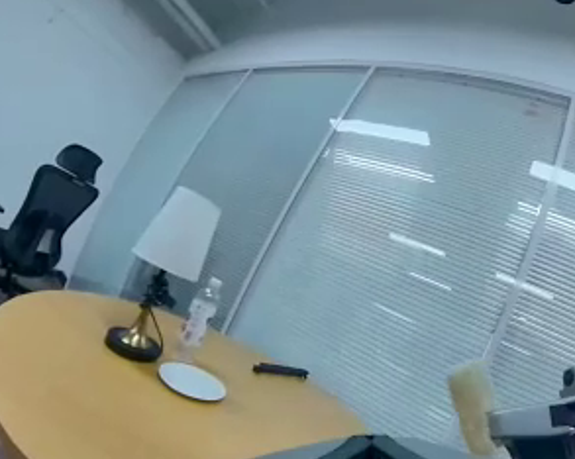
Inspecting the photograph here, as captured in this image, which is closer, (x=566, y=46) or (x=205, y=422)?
(x=205, y=422)

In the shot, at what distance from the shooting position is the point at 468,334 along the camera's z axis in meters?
0.843

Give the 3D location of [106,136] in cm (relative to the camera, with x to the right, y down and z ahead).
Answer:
(-181.9, -96.0, 292.9)

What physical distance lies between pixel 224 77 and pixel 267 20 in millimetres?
834

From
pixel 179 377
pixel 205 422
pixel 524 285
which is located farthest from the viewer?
pixel 524 285

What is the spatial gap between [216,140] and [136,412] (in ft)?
6.705

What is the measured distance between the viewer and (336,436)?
61.5 cm

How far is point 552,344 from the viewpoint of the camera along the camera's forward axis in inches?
26.18

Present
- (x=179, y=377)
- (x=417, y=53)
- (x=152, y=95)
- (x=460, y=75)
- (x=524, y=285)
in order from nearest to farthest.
(x=179, y=377) → (x=524, y=285) → (x=460, y=75) → (x=417, y=53) → (x=152, y=95)

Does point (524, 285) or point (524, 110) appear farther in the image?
point (524, 110)

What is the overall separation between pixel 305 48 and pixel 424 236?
72.86 inches

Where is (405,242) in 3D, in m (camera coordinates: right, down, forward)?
(0.469, 0.042, 1.131)

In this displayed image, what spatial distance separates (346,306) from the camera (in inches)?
45.36

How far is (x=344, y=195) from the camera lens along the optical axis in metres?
1.401

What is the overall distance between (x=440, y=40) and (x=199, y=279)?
2.000 m

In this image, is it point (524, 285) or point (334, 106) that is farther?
point (334, 106)

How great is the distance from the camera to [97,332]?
648 mm

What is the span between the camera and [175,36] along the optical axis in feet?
10.168

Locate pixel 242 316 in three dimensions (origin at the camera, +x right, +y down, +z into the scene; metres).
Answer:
(-0.231, 0.418, 1.431)

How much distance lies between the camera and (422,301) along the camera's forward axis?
987 mm

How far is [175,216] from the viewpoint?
0.643 meters

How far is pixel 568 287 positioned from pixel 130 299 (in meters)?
2.500

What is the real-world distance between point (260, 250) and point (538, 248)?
1.250 metres
